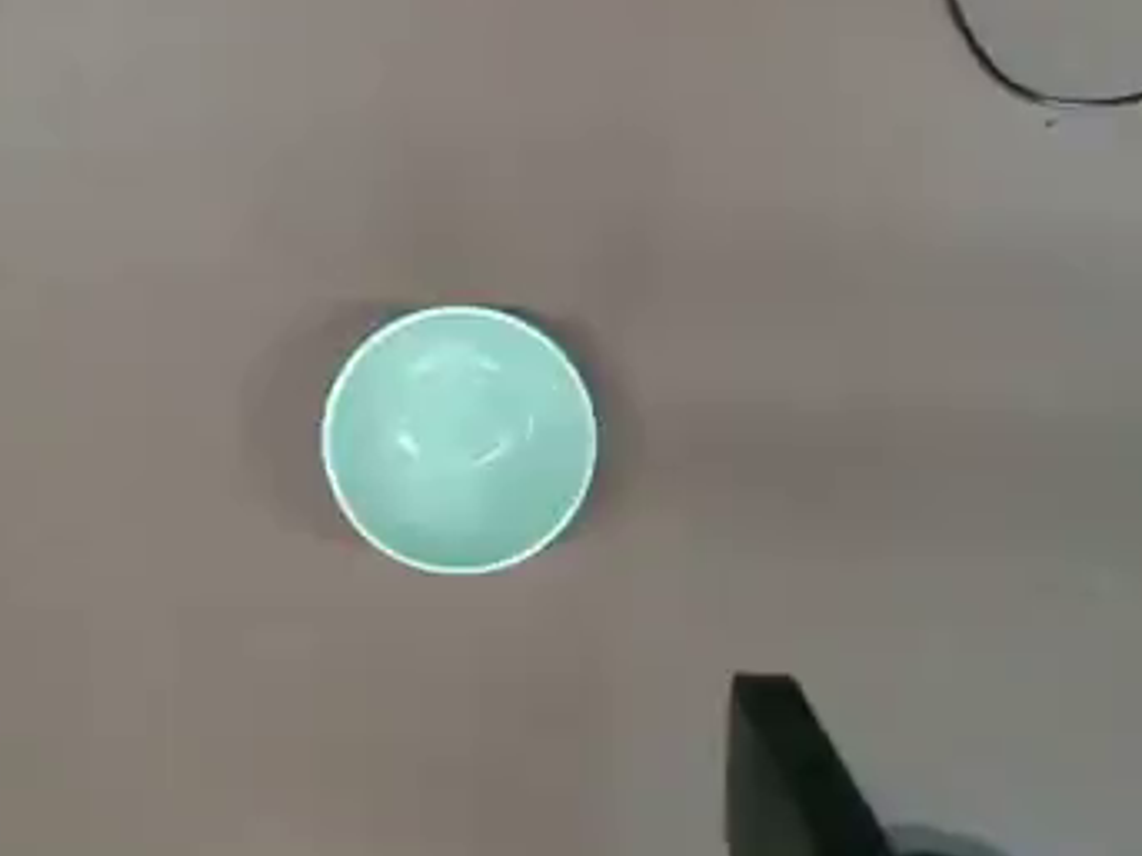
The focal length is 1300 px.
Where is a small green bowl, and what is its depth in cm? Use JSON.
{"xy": [461, 437], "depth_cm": 61.7}
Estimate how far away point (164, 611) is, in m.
0.638
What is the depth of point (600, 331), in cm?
62.0
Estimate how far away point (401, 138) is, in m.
0.613
